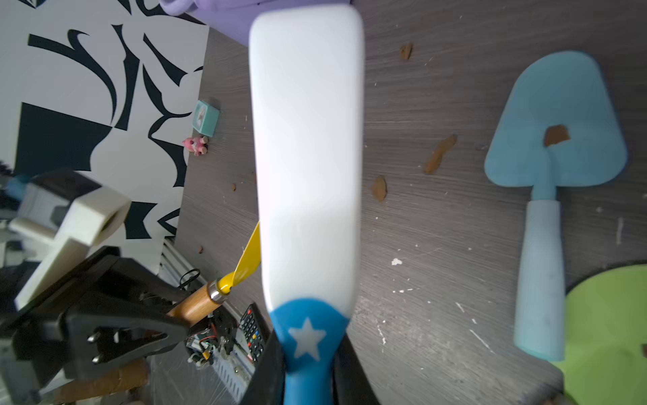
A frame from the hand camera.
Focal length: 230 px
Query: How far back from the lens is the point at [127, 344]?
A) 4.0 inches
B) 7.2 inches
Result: B) 7.2 inches
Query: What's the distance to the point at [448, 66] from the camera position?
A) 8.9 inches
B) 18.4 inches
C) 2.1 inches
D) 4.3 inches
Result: A) 8.9 inches
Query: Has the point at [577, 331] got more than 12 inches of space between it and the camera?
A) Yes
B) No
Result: B) No
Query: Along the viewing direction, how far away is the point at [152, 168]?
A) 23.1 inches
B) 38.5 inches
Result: A) 23.1 inches
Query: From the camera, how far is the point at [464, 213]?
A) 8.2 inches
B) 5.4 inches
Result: A) 8.2 inches
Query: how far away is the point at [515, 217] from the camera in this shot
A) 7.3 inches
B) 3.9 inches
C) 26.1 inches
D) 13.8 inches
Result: A) 7.3 inches
